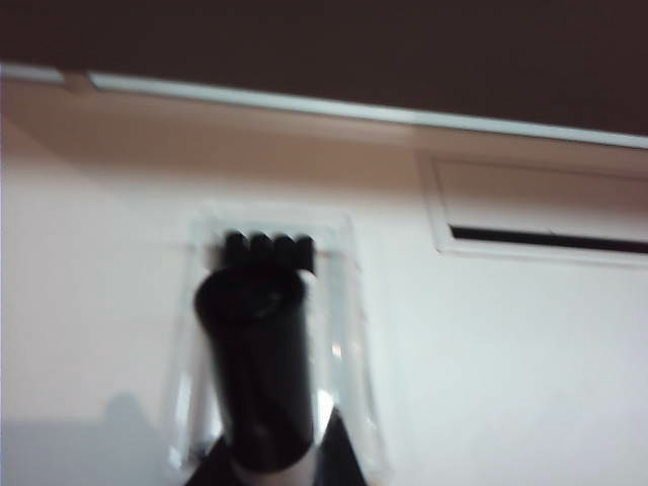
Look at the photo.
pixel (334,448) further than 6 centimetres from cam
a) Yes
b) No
a
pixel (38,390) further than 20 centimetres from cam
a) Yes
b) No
a
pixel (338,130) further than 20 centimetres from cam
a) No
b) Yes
b
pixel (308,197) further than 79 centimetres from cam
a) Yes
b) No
b
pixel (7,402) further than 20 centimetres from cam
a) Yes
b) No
a
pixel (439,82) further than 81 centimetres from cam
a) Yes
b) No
b
